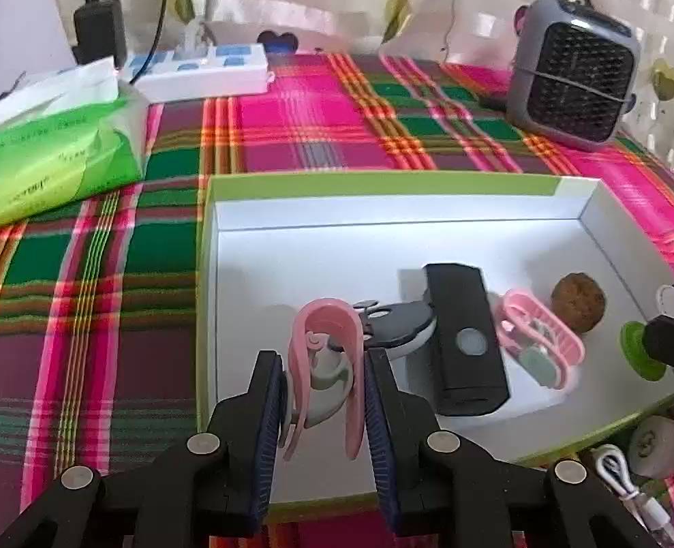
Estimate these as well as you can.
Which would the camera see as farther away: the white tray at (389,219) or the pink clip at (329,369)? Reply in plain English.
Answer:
Out of the white tray at (389,219) and the pink clip at (329,369), the one further from the camera is the white tray.
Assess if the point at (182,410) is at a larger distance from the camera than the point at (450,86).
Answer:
No.
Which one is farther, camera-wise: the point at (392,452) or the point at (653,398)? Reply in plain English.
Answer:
Checking the point at (392,452) against the point at (653,398), the farther from the camera turns out to be the point at (653,398).
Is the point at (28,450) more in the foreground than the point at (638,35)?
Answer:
Yes.
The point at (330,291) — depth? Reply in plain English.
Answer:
The distance from the camera to the point at (330,291) comes out to 195 millimetres.
